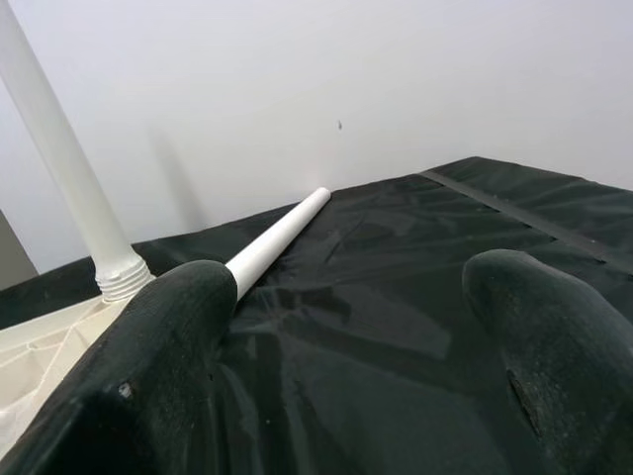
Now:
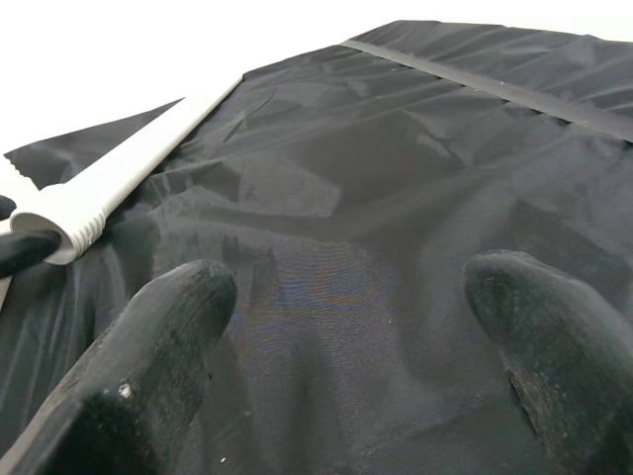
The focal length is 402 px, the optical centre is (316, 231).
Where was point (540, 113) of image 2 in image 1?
out of view
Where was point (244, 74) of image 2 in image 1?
[332, 193]
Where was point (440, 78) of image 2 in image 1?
[529, 227]
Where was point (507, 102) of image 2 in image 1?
[604, 263]
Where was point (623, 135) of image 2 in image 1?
out of view
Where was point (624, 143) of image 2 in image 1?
out of view
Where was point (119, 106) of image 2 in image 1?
[221, 211]
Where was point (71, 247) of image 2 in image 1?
hidden
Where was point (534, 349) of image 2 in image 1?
on the gripper
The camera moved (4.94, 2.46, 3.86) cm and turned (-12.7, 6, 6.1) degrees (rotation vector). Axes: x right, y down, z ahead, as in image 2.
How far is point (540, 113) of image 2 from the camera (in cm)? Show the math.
Same point in image 1: out of view, so can't triangulate
Estimated depth ≈ 25.5 cm
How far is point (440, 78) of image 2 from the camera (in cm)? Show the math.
Same point in image 1: (529, 227)
Lens distortion: small
With the camera's turn undone = (529, 227) rotated by (12.7, -6, -6.1) degrees = (477, 118)
Disparity in y = 118 − 78 = 40 px
Pixels from centre = 118 − 231 = -113 px
Depth = (focal length × move down − pixels from centre × move ahead) ÷ disparity = (402 × 2.46 − (-113) × 3.86) ÷ 40 = (988.92 − (-436.18)) ÷ 40 = 1425.1 ÷ 40 = 35.6 cm
